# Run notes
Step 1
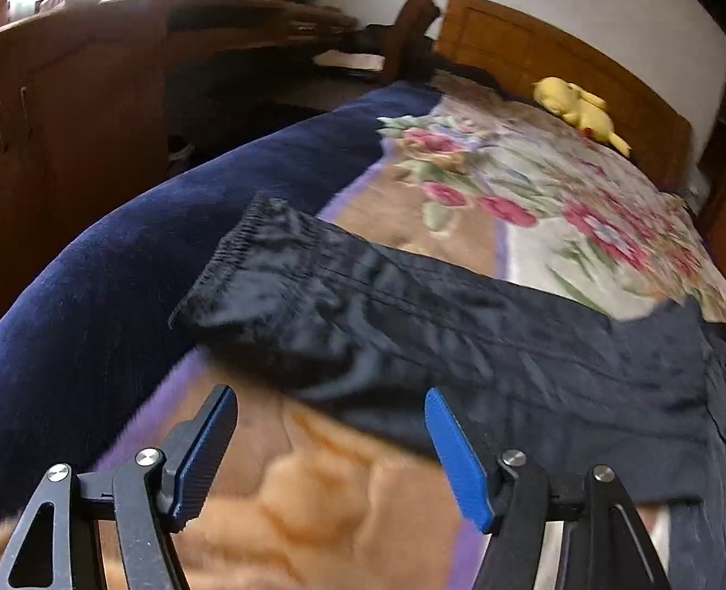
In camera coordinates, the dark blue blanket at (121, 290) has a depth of 13.1 centimetres.
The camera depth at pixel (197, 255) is 16.8 centimetres.
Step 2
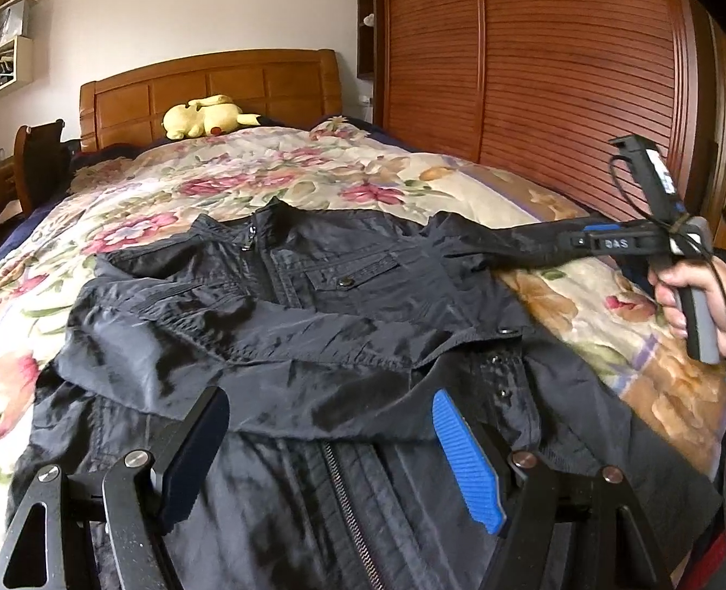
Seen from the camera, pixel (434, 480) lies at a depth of 17.9 centimetres.
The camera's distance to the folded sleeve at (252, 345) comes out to 29.0 centimetres.
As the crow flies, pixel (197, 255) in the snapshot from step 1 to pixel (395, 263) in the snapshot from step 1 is 11.5 centimetres.
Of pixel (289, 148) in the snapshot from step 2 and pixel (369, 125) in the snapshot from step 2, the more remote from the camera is pixel (369, 125) in the snapshot from step 2.
